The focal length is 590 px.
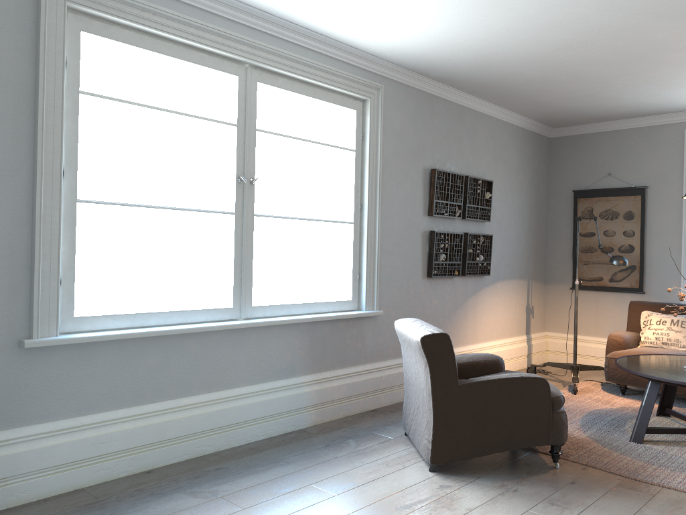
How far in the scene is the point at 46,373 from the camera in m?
2.92

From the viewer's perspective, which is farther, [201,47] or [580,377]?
[580,377]

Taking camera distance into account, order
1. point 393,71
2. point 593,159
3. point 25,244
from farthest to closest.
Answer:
point 593,159 > point 393,71 > point 25,244

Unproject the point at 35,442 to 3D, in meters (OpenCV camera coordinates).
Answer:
(-1.48, 0.91, 2.86)

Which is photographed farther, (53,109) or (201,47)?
(201,47)

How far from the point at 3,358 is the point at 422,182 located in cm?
349

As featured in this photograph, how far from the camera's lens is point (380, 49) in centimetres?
442

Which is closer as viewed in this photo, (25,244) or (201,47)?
(25,244)

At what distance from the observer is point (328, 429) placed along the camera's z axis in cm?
412

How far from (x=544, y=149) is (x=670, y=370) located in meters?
3.57

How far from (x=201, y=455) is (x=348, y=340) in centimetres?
142

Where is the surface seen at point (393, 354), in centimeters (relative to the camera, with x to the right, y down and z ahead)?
(42, 83, 492)

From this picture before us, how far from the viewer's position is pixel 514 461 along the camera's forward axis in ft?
11.7

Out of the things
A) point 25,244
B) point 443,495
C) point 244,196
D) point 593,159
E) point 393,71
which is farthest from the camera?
point 593,159

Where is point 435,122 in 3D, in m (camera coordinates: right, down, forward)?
(0.83, -1.17, 5.31)

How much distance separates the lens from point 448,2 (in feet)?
11.7

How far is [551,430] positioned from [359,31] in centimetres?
282

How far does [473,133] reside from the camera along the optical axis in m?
5.78

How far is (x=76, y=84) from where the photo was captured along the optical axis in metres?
3.03

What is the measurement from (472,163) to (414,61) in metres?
1.47

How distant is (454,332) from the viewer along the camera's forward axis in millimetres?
5599

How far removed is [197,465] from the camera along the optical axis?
3.36m

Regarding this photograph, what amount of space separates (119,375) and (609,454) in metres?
2.96
